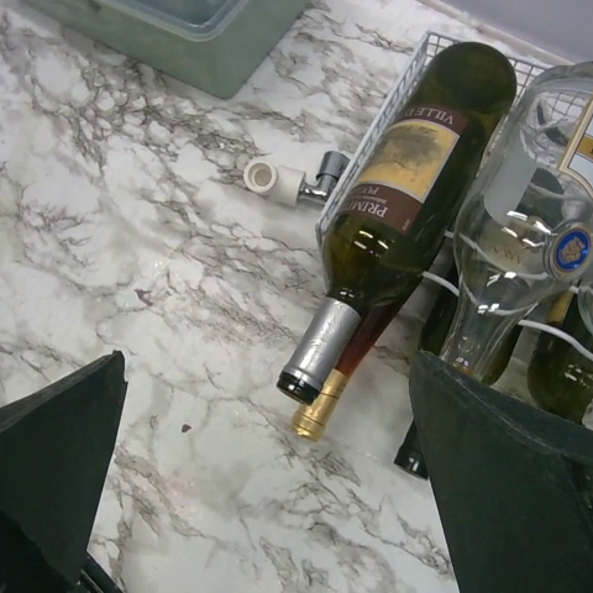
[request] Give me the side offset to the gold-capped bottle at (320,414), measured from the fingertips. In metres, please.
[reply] Right 0.037 meters.
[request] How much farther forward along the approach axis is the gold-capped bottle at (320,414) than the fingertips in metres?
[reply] 0.109 meters.
